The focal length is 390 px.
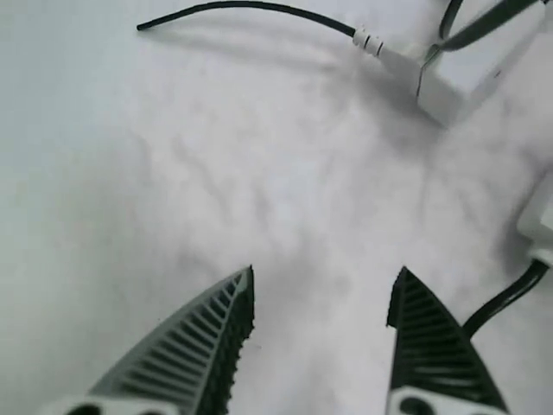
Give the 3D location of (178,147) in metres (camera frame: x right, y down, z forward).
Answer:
(-0.041, -0.025, 0.178)

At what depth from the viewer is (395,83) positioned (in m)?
0.163

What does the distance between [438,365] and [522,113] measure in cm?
11.1

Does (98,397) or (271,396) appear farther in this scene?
(271,396)

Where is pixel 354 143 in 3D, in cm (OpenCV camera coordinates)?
(3.6, -2.5, 16.2)

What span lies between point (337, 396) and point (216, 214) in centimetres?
8.6

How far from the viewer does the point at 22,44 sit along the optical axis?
0.206 meters

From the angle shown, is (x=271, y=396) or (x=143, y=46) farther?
(x=143, y=46)

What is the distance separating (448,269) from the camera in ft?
0.485

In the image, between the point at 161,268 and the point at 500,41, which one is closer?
the point at 500,41

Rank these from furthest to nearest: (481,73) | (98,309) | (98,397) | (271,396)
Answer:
(98,309) > (271,396) > (481,73) > (98,397)

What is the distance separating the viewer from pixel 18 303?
18.3cm

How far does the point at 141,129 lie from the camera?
0.603 ft

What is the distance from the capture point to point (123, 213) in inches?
7.05

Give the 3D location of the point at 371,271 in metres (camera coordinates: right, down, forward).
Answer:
(0.040, 0.027, 0.153)

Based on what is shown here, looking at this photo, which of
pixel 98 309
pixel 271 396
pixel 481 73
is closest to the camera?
pixel 481 73

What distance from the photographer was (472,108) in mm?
148

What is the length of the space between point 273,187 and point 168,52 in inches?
3.29

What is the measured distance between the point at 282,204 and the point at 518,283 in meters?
0.090

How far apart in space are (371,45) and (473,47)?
3.8 centimetres

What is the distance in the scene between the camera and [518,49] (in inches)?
5.48

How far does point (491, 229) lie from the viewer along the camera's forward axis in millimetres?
147

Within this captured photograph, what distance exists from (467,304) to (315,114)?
9.4cm
